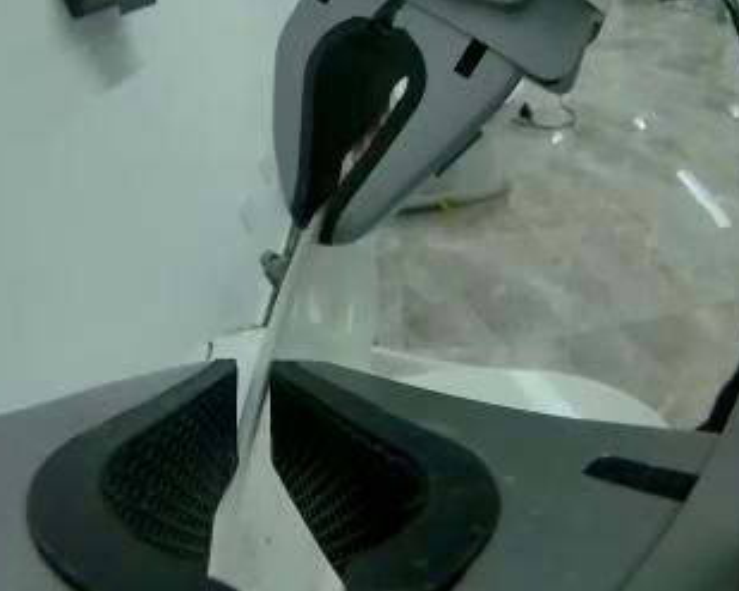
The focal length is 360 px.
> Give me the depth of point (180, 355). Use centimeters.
72 centimeters
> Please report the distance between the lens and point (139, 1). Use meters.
0.39 meters
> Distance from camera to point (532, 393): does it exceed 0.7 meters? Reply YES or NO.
NO
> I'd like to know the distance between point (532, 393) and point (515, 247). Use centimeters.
78 centimeters
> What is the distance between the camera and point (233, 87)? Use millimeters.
918 millimeters
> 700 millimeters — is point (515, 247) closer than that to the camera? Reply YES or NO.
NO
